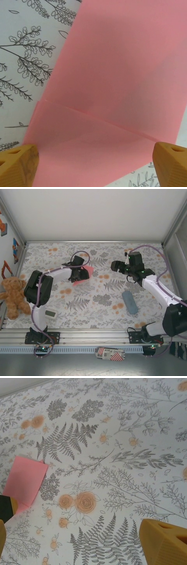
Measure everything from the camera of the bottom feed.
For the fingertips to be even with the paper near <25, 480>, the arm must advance 24.2 centimetres.
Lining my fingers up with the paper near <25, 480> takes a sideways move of 10.7 centimetres left.
